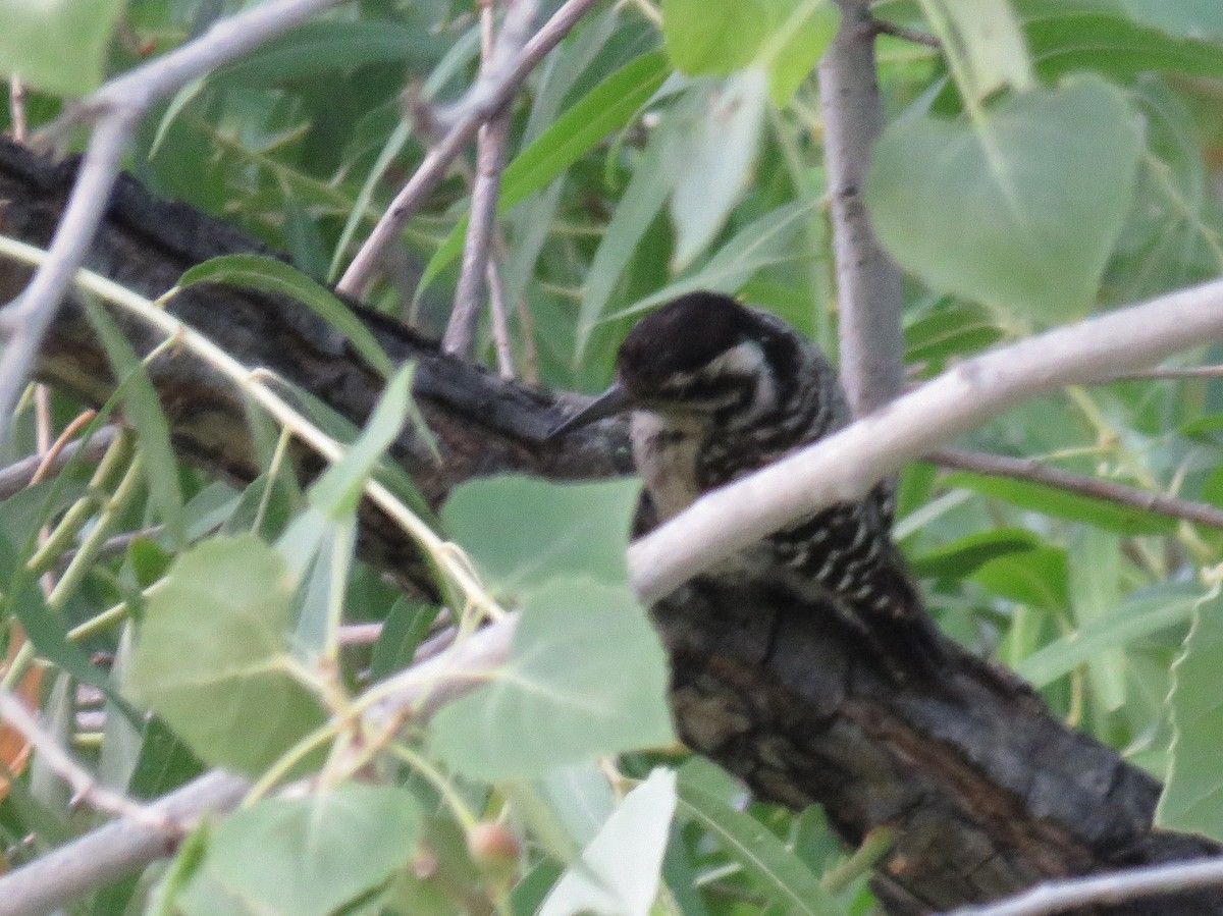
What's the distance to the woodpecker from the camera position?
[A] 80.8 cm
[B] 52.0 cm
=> [B]
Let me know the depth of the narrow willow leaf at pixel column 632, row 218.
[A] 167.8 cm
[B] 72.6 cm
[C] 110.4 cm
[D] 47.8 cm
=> [D]
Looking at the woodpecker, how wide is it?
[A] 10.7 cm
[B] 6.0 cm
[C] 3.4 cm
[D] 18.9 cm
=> [B]
